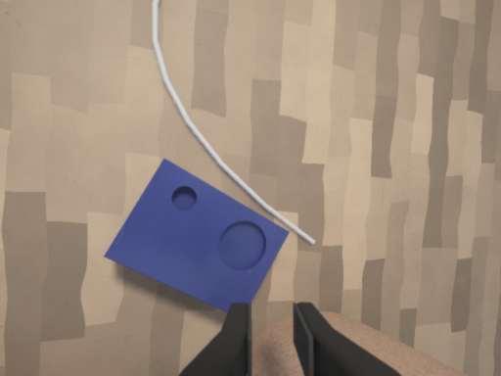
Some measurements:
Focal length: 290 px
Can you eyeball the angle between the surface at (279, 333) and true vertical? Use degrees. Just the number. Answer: 9
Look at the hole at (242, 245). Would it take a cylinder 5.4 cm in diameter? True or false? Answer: False.
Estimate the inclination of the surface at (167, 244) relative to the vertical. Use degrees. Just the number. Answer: 90
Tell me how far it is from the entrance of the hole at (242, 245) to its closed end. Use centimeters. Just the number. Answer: 0.5
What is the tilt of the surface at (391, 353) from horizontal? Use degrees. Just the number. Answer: 83
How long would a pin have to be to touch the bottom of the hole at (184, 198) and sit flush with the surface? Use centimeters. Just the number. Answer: 0.9
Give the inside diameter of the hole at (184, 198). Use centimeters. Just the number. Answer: 1.4
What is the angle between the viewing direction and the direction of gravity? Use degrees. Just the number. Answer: 18
